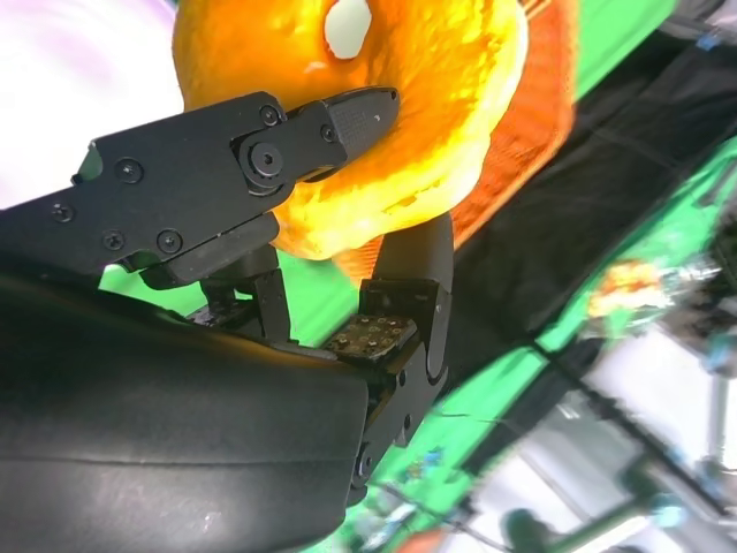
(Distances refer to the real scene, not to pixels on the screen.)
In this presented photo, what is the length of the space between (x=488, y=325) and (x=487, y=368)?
0.292ft

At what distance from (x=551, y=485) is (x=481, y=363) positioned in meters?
1.052

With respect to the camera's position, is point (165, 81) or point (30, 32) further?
point (165, 81)

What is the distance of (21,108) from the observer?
23.9 cm

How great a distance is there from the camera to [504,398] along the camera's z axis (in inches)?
38.43

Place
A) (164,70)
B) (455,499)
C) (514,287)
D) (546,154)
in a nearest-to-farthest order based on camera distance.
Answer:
(164,70) < (546,154) < (514,287) < (455,499)

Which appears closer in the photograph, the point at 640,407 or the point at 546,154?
the point at 546,154

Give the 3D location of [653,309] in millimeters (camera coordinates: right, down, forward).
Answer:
(568, 69, 901)

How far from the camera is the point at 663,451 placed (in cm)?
70.9

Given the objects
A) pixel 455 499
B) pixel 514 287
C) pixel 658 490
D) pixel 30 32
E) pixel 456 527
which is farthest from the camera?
pixel 456 527

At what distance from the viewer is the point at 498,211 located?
1.006 m

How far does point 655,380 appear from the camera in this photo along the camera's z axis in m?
1.736

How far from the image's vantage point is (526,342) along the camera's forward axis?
2.743ft

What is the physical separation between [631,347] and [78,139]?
6.588 feet

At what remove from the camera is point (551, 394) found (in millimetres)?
1196

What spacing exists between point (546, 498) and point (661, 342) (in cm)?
77.6

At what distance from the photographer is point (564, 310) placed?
895 millimetres

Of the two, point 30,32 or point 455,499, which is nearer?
point 30,32

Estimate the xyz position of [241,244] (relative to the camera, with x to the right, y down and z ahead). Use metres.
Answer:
(-0.031, -0.007, 0.104)

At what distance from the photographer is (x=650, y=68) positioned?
1009 mm

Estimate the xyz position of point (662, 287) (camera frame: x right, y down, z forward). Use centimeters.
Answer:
(57.9, 2.4, 88.9)

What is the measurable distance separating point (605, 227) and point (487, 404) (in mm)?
437

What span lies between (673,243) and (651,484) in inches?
26.48
